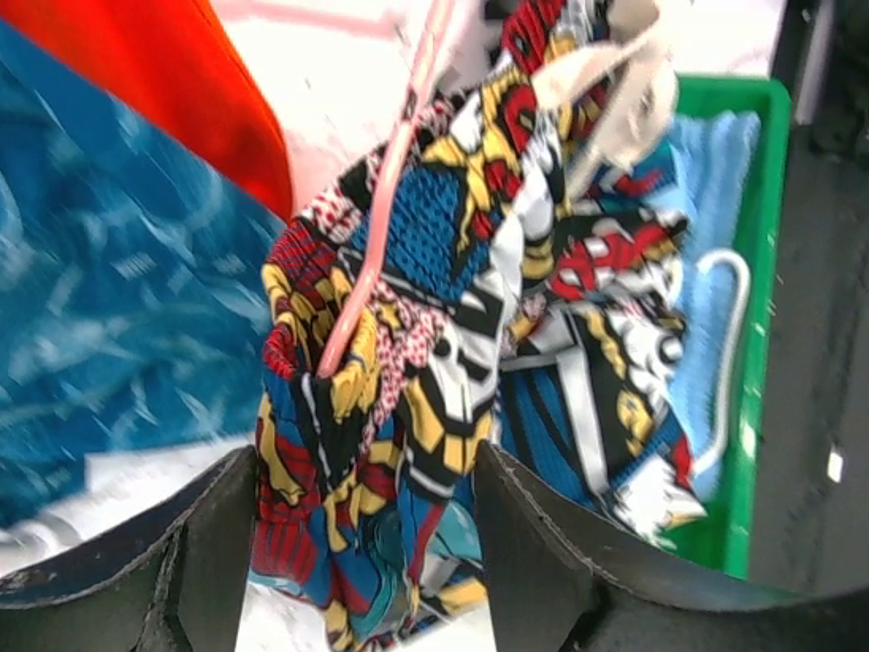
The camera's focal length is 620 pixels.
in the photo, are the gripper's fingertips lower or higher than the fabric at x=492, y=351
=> lower
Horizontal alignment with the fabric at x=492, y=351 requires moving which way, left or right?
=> right
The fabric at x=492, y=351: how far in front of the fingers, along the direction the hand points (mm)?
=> 51 mm
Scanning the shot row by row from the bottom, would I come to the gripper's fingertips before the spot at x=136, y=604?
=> no
